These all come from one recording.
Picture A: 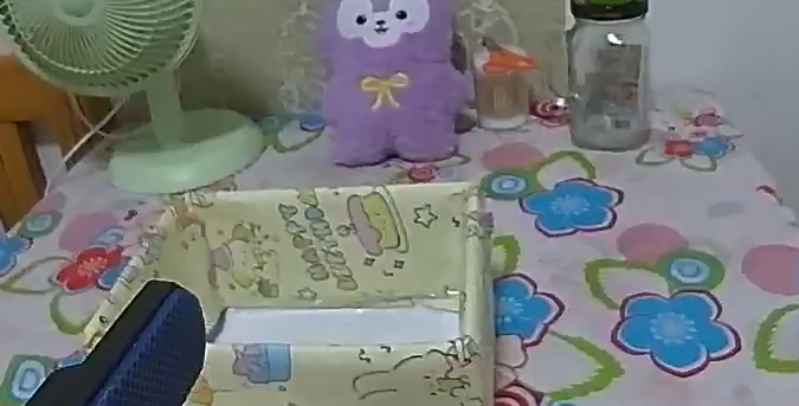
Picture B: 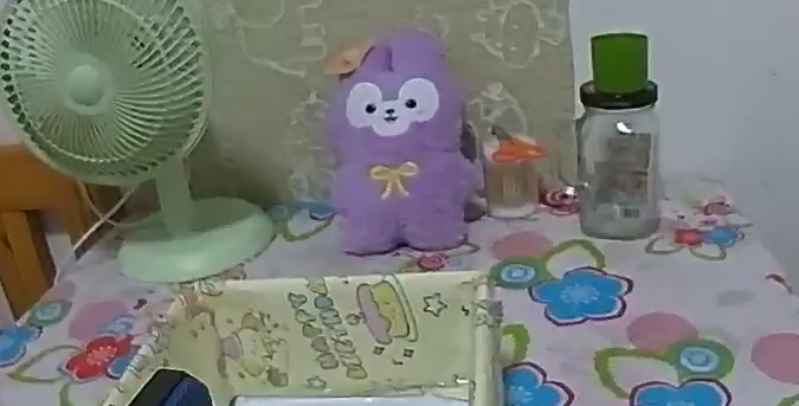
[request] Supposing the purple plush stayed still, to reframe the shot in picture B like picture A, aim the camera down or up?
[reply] Down
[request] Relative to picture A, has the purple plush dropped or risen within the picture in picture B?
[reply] Dropped
